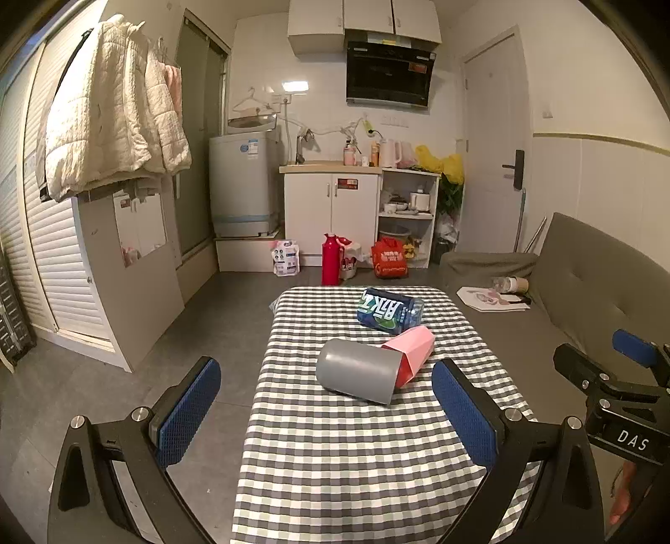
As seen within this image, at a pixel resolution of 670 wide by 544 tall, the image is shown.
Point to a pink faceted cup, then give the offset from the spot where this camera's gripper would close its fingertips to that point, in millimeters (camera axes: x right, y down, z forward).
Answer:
(413, 351), offset (120, 55, 201)

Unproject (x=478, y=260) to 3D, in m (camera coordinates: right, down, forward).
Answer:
(0.718, -0.124, 1.057)

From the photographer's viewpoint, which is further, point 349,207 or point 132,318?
point 349,207

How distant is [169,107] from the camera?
0.726 m

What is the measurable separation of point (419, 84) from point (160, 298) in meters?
2.533

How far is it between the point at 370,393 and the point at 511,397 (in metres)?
0.234

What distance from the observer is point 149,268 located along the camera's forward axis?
1.107 m

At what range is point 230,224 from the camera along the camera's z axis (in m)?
1.855

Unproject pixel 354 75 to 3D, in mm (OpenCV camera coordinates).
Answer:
(249, -1771, 1624)

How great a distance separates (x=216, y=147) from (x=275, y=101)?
77.8 cm

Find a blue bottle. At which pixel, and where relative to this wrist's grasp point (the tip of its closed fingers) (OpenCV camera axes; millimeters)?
[389,309], offset (110, 6, 302)

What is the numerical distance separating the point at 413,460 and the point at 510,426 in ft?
0.792

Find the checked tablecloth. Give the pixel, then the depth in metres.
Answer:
(335, 451), 0.253 metres

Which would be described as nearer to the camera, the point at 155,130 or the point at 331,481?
the point at 331,481

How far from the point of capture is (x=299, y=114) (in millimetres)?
1911

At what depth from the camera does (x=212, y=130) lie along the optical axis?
1712 millimetres

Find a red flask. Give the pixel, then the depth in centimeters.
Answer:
(330, 260), 167.6 centimeters

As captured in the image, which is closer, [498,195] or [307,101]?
[498,195]

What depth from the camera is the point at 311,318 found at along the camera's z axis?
504 mm

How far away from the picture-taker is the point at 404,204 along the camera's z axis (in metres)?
2.040

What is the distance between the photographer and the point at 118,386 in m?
0.823

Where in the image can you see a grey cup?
(356,370)
